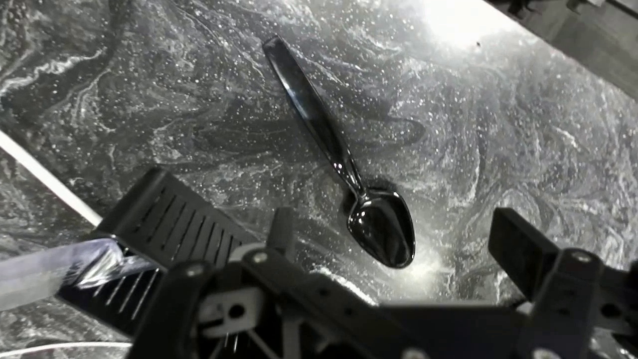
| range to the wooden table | not in this picture |
